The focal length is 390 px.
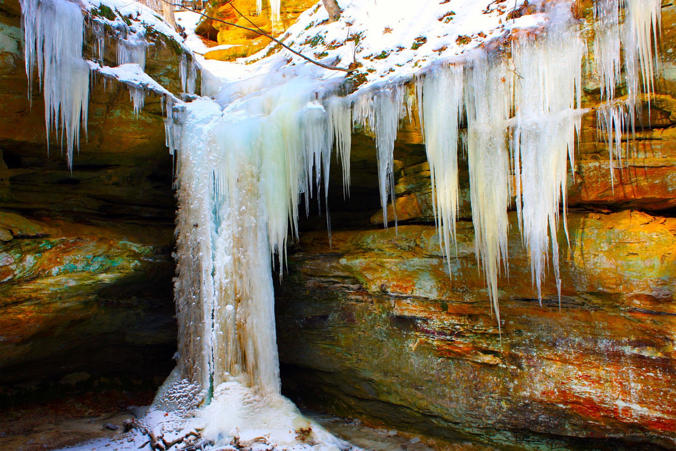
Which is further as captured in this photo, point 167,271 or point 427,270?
point 167,271

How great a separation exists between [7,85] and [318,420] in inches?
223

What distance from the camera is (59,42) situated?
430cm

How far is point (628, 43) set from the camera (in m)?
3.87

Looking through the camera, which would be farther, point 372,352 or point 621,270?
point 372,352

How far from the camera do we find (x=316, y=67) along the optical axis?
6051 mm

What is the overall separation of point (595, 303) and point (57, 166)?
6.90 meters

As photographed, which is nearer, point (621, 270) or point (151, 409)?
point (621, 270)

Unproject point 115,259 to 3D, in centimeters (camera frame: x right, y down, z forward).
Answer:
(-315, 48, 554)

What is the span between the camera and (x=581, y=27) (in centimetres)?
405

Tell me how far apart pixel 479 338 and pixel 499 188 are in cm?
186

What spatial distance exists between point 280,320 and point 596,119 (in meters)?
5.07

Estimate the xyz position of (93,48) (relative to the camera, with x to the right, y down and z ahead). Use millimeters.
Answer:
(-2932, -2118, 4691)

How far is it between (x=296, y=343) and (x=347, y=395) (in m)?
1.12

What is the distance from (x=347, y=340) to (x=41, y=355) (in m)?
4.44

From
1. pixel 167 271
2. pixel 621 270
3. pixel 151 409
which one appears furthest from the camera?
pixel 167 271

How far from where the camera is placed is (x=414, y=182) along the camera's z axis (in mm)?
5438

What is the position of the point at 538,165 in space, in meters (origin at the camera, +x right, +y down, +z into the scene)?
(2.12, -0.64, 4.12)

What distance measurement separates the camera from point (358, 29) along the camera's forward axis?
6.21m

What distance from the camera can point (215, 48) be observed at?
9.14 metres

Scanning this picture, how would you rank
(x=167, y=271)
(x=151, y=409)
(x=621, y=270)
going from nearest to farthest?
(x=621, y=270) < (x=151, y=409) < (x=167, y=271)

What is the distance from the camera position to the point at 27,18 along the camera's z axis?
408 cm

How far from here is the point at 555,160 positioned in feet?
13.3
